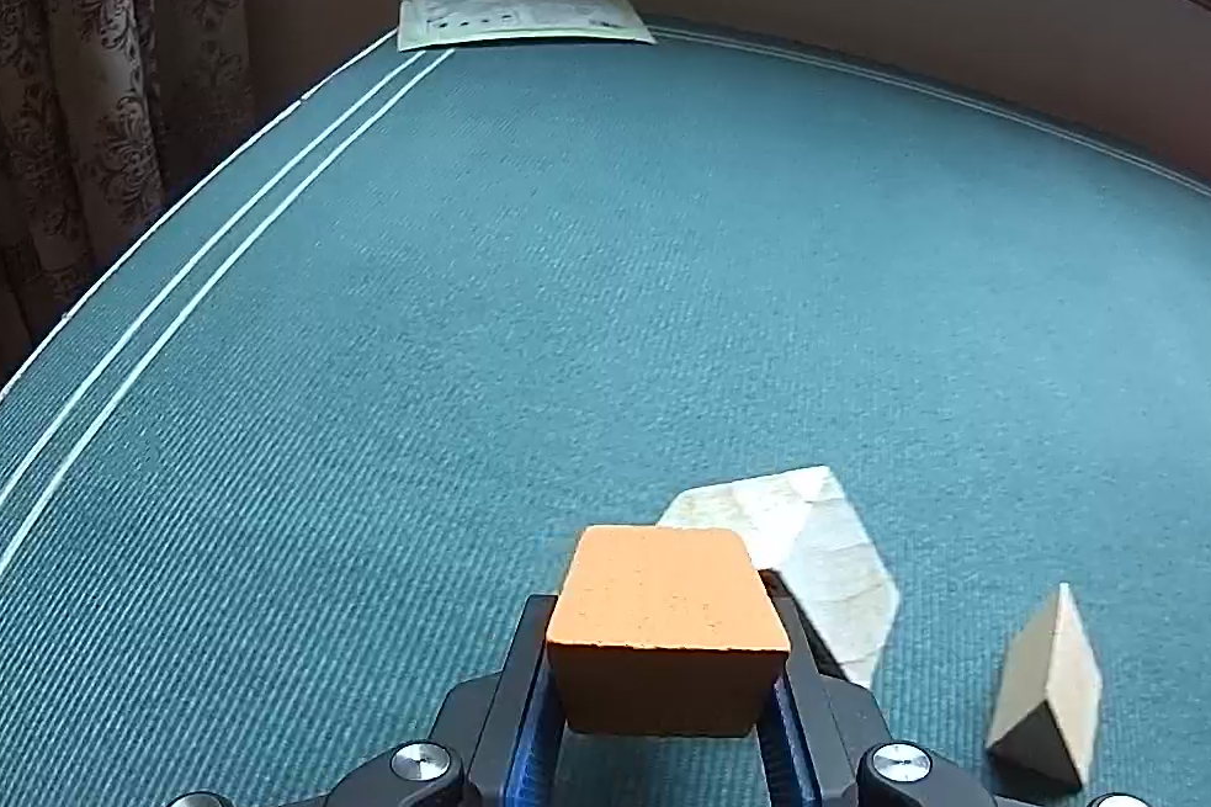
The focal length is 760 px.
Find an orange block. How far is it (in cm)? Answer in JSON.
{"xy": [663, 638], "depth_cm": 9.2}
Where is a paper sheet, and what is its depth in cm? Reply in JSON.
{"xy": [437, 15], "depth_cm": 38.8}
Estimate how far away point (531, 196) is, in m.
0.266
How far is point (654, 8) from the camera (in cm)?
47.3
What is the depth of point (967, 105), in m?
0.411
